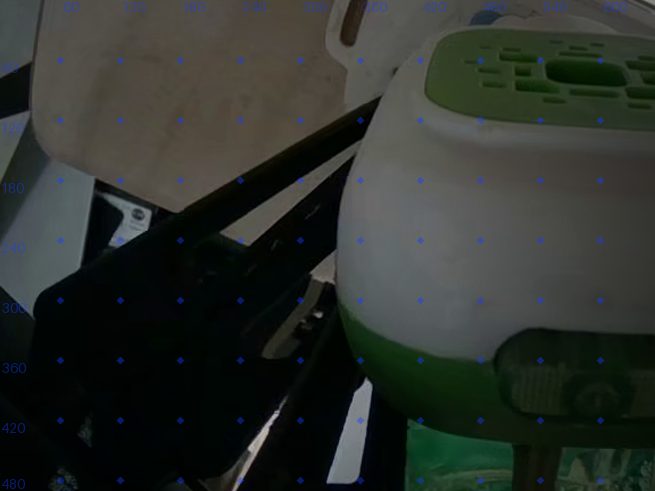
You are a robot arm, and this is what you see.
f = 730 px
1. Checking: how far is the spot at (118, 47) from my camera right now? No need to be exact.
Close to 182 millimetres.
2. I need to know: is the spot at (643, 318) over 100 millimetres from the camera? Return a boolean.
False
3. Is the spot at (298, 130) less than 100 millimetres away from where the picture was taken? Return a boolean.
False
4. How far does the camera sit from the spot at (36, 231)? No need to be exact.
That's 856 millimetres.
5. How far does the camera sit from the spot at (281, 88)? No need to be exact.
Its depth is about 175 millimetres.
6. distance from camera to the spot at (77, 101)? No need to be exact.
Depth: 193 millimetres.
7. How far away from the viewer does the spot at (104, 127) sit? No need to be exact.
Its depth is about 195 millimetres.
